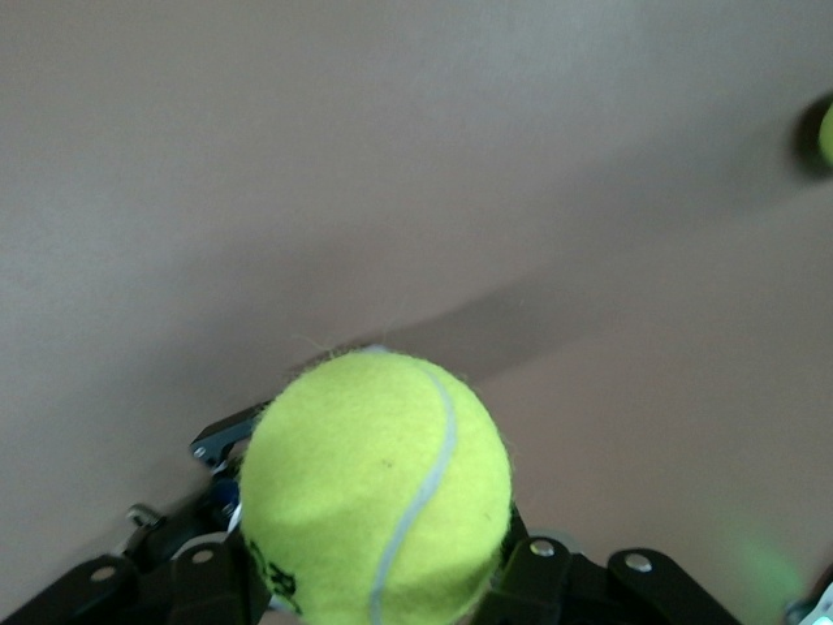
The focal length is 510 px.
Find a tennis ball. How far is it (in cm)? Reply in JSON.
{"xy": [378, 491], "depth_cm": 10.1}
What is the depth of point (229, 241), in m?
0.395
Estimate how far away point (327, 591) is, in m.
0.100
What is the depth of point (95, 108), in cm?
36.0
